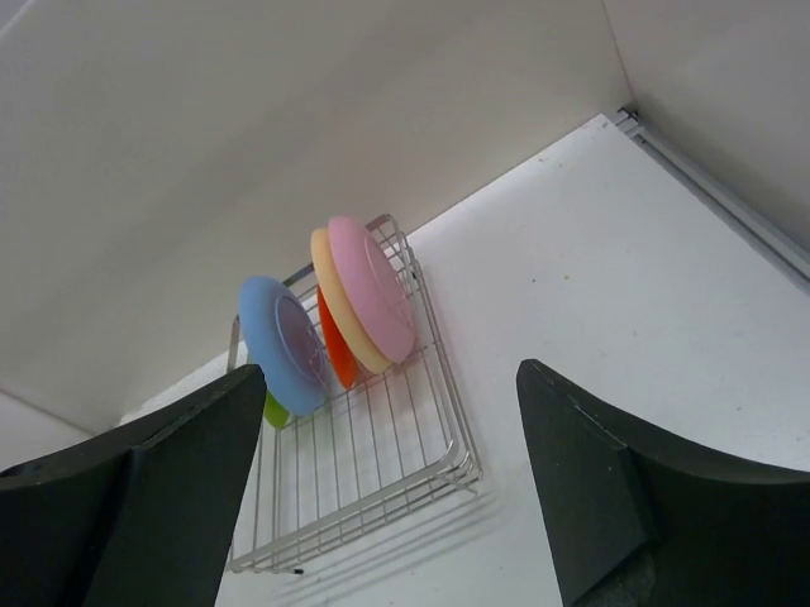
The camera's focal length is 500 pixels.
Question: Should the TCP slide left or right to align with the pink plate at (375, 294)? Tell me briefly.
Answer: The answer is left.

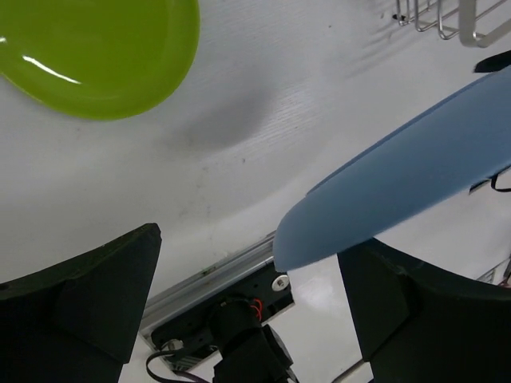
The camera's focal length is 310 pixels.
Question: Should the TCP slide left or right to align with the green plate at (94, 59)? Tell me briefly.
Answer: The answer is left.

